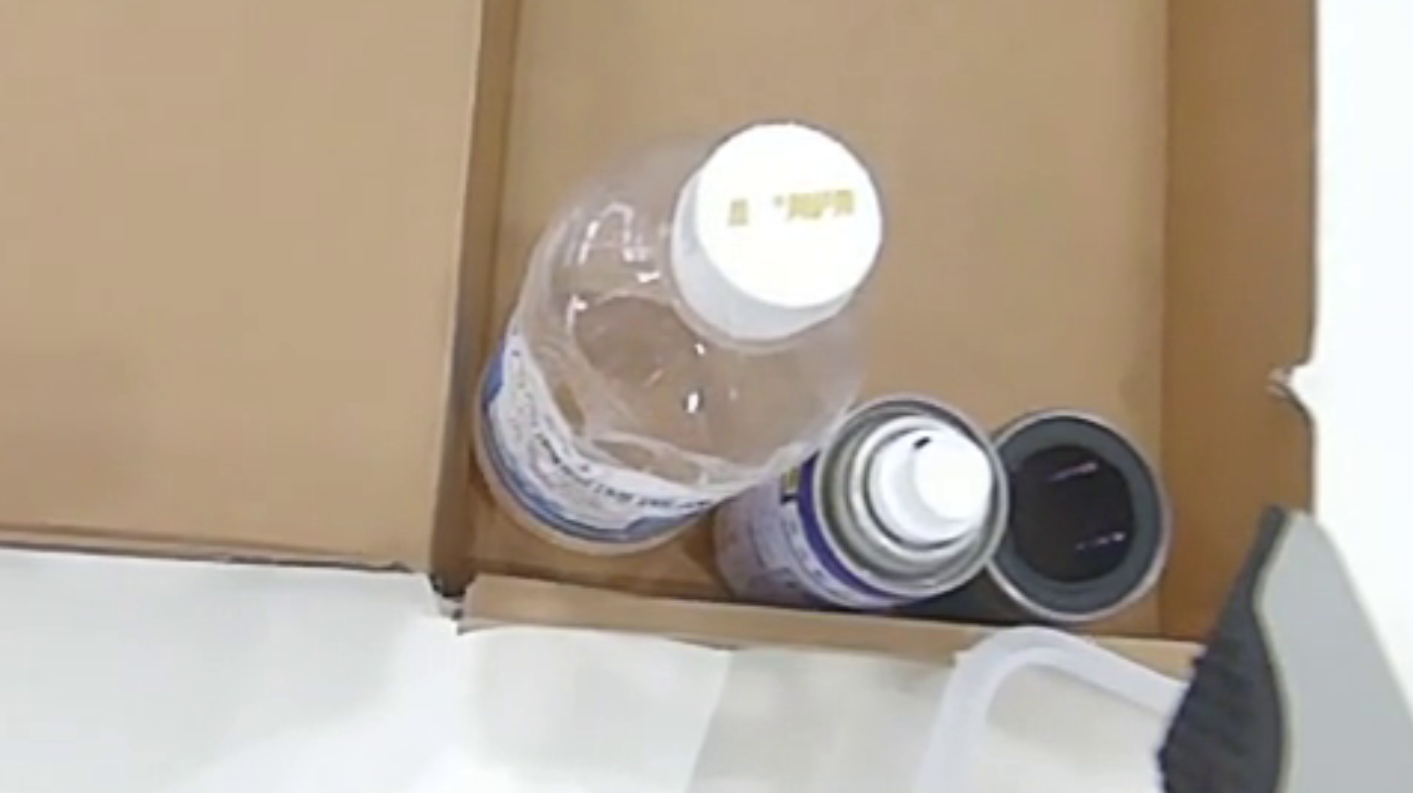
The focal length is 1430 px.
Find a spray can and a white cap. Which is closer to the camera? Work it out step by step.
Spray can: pixel (886, 515), depth: about 29.4 cm
White cap: pixel (767, 242), depth: about 21.2 cm
Compare the depths: 21.2 < 29.4
Closer to the camera: white cap
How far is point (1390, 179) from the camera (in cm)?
44.6
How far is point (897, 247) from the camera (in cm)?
41.3
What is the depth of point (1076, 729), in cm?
40.3
